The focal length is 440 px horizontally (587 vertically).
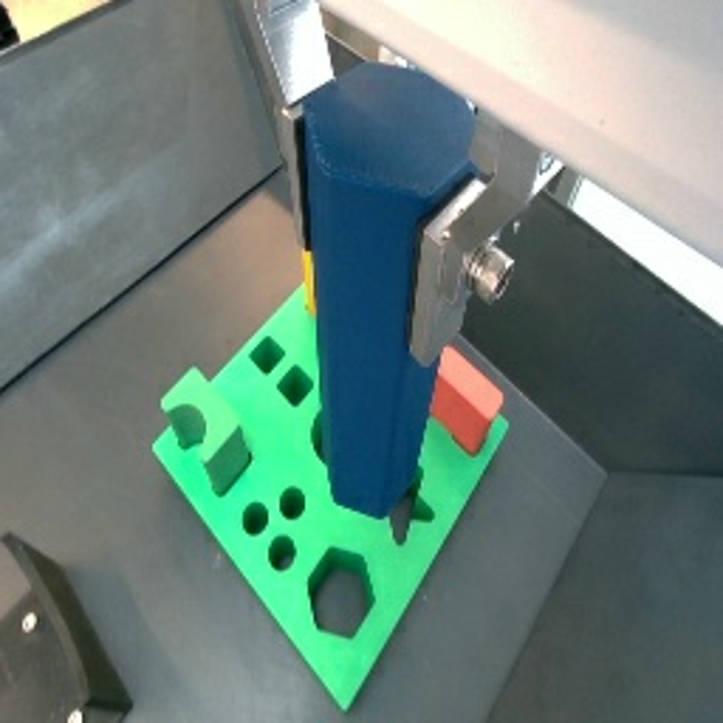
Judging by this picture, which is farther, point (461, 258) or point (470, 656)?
point (470, 656)

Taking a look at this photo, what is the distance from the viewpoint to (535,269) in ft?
1.371

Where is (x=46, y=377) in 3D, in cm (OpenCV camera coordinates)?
(-32.7, 1.3, 46.5)

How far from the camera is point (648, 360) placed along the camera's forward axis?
37.4 cm

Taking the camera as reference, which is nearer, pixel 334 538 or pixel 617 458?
pixel 334 538

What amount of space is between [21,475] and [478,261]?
18.96 inches

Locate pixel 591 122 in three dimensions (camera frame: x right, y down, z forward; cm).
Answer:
(3.5, -2.7, 6.5)

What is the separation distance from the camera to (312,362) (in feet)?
1.398

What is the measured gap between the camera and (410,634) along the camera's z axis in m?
0.374

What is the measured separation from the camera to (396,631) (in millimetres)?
375

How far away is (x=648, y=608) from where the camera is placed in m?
0.330

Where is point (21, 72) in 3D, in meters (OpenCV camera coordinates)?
(-0.349, -0.228, 0.459)

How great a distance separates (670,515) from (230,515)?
1.210 feet

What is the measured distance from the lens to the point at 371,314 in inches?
5.42

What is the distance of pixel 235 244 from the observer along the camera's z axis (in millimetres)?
554

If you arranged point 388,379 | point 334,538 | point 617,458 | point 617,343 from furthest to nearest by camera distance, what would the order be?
1. point 617,458
2. point 617,343
3. point 334,538
4. point 388,379

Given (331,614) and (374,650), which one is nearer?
(374,650)

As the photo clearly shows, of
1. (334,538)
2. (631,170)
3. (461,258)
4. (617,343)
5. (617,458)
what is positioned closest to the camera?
(631,170)

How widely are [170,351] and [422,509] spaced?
299mm

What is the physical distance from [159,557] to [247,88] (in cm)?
45.1

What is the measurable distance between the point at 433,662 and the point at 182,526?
0.788ft

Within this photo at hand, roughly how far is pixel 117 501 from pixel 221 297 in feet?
0.653

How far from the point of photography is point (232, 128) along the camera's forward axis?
57.6 centimetres
